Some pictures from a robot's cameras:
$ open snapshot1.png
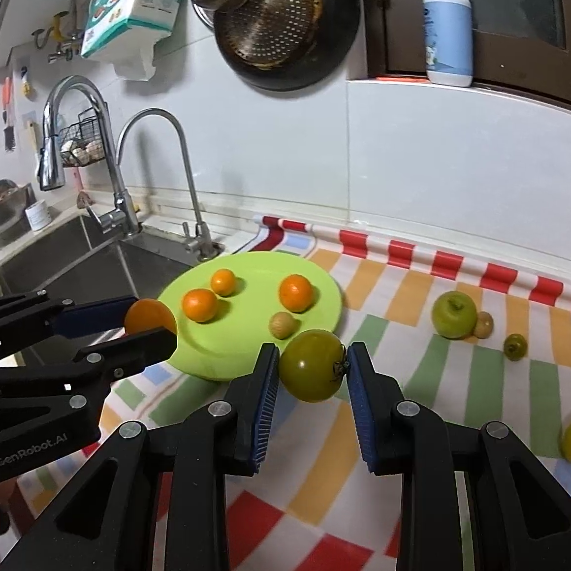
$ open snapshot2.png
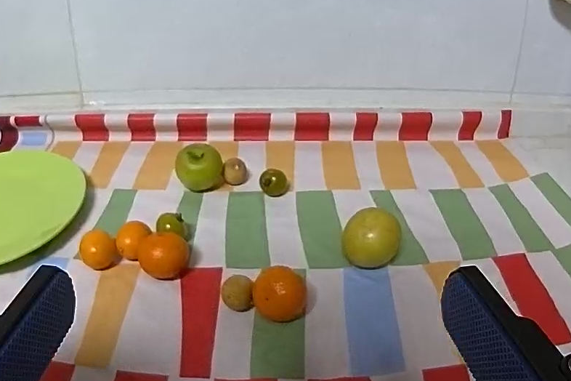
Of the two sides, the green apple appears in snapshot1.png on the right.
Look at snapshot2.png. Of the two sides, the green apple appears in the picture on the left.
